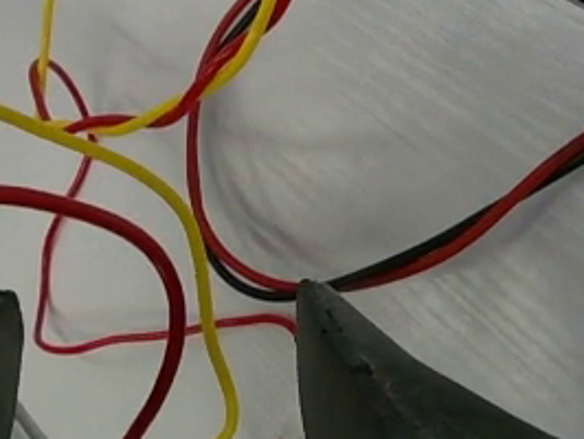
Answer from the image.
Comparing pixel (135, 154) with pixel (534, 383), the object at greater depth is pixel (135, 154).
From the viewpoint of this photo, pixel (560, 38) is 21.5 cm away.
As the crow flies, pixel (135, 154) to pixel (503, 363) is 14.0 cm.
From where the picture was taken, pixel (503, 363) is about 22.6 cm away.
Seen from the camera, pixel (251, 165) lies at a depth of 26.7 cm.
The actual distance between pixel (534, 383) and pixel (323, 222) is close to 7.1 cm.
